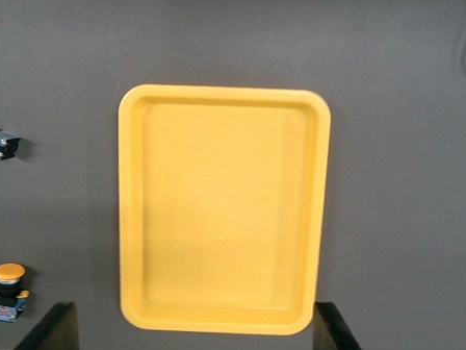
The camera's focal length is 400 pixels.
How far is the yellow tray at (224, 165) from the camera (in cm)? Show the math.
True size ~ 33.2 cm
Opposite edges: (216, 332), (225, 87)
Size in the image = sqrt((225 - 216)**2 + (332 - 87)**2) = 245 px
Distance from the camera = focal length * true size / size in the image = 400 * 33.2 / 245 = 54.2 cm
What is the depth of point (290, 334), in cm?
59.0
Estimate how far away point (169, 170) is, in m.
0.545
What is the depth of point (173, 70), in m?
0.524
